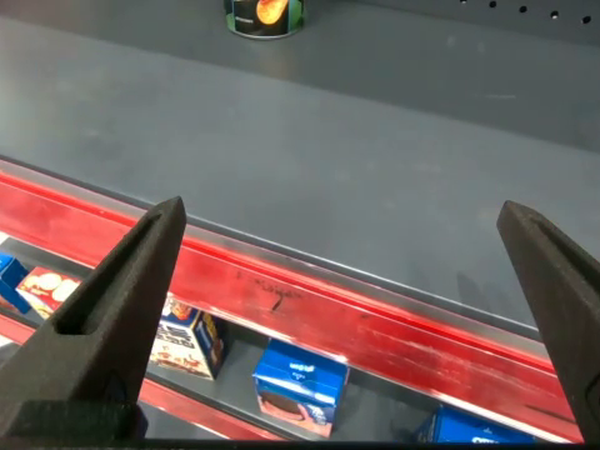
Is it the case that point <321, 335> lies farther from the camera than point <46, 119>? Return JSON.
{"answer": false}
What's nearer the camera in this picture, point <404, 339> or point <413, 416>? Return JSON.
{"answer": "point <404, 339>"}
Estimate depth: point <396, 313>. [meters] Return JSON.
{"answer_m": 0.180}
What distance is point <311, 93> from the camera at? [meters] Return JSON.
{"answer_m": 0.280}
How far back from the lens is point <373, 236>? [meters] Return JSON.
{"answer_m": 0.202}
